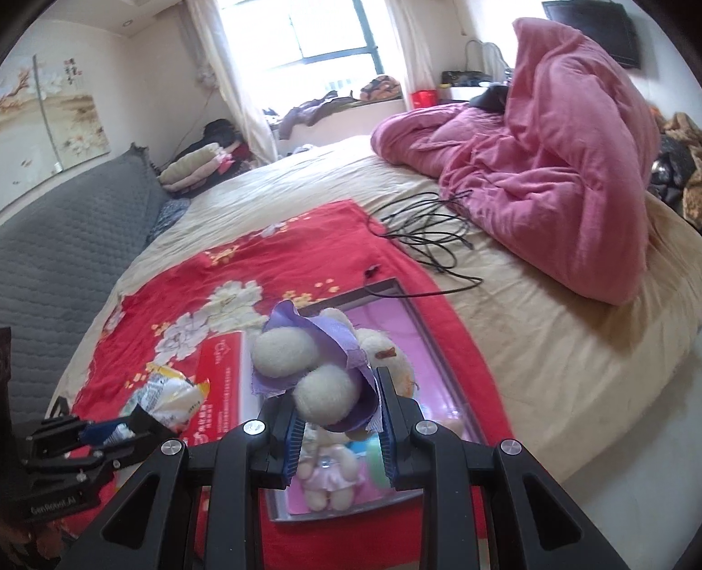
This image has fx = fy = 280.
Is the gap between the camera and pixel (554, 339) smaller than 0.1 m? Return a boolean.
False
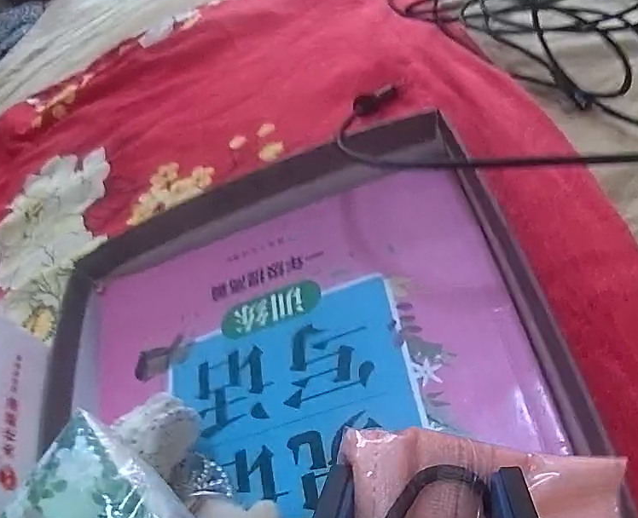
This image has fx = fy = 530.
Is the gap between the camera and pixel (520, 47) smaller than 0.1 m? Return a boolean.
False
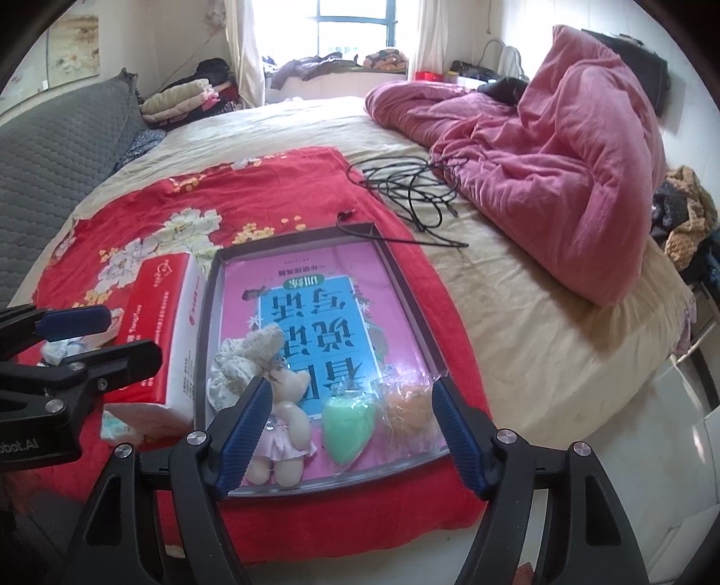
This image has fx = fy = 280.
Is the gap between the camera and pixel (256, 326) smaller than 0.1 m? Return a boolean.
False
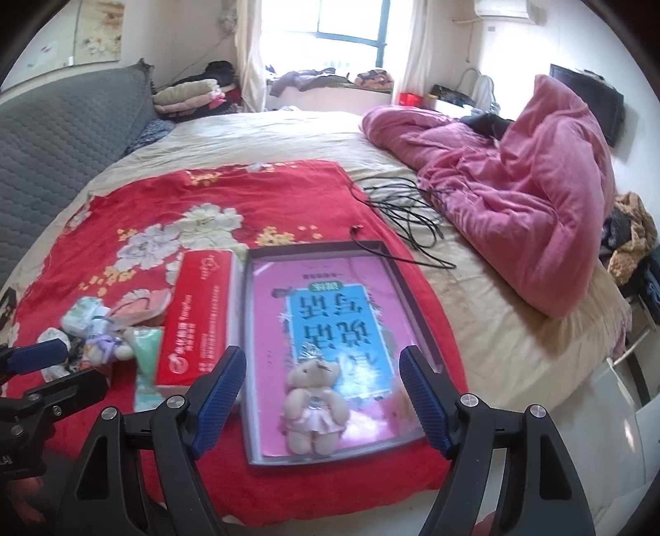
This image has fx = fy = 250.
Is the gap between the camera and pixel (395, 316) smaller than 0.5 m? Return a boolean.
True
